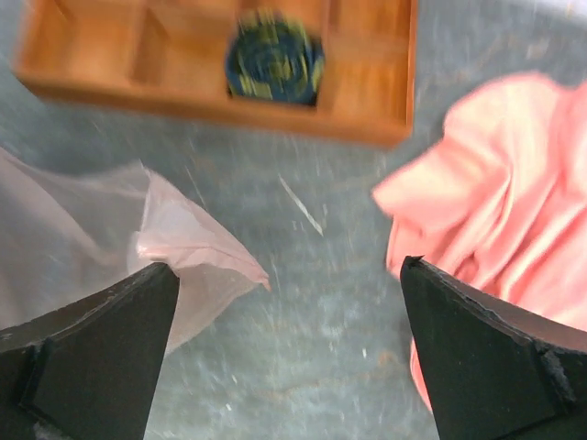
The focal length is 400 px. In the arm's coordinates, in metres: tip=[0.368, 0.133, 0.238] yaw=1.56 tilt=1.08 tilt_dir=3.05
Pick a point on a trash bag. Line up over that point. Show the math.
Trash bag: pixel (27, 236)
Where the gripper would land: (255, 284)
Gap right in the image ~ -0.194 m
Gap up in the image ~ 0.039 m
Image right, in the arm's axes = (cos(yaw), sin(yaw)) = (cos(1.56), sin(1.56)) = (0.011, 1.000)
Image up, in the arm's axes = (-sin(yaw), cos(yaw)) = (-1.000, 0.011)
Move = gap right * image right + gap up * image up = -0.194 * (0.011, 1.000) + 0.039 * (-1.000, 0.011) = (-0.041, -0.194) m
Target = tip + move = (0.368, 0.133) + (-0.041, -0.194) = (0.327, -0.061) m
Distance to move = sqrt((-0.041)**2 + (-0.194)**2) = 0.198 m
Lined up before moving (within 0.02 m)? 0.198 >= 0.02, so no
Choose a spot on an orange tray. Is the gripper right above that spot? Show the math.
Orange tray: pixel (126, 54)
Where the gripper would land: (255, 284)
Gap right in the image ~ -0.130 m
Gap up in the image ~ 0.219 m
Image right, in the arm's axes = (cos(yaw), sin(yaw)) = (cos(1.56), sin(1.56)) = (0.011, 1.000)
Image up, in the arm's axes = (-sin(yaw), cos(yaw)) = (-1.000, 0.011)
Move = gap right * image right + gap up * image up = -0.130 * (0.011, 1.000) + 0.219 * (-1.000, 0.011) = (-0.220, -0.128) m
Target = tip + move = (0.368, 0.133) + (-0.220, -0.128) = (0.148, 0.005) m
Distance to move = sqrt((-0.220)**2 + (-0.128)**2) = 0.255 m
Lined up (within 0.02 m)? 0.255 >= 0.02, so no
